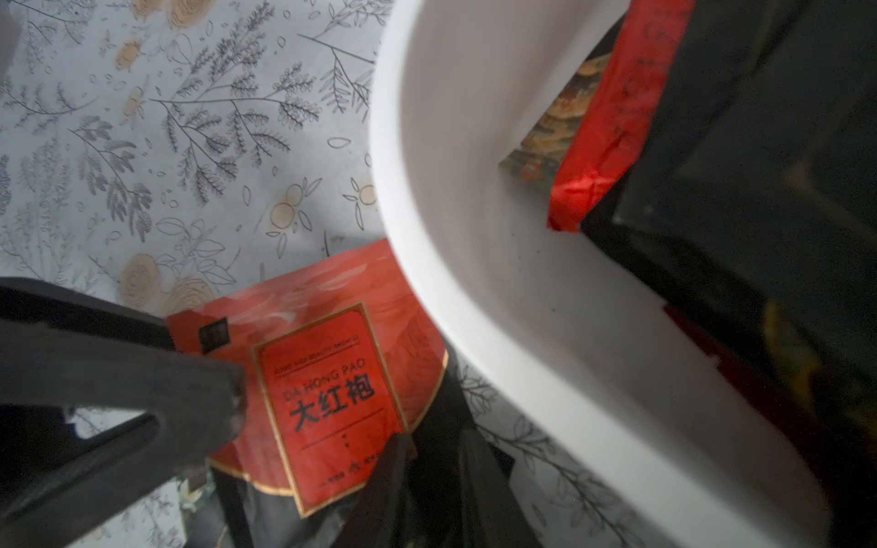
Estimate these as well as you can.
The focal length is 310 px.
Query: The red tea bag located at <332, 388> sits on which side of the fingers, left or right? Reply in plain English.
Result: Left!
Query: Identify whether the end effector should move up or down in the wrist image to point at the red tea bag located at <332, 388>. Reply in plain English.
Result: Nudge it up.
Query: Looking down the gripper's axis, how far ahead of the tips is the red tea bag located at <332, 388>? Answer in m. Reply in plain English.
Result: About 0.010 m.
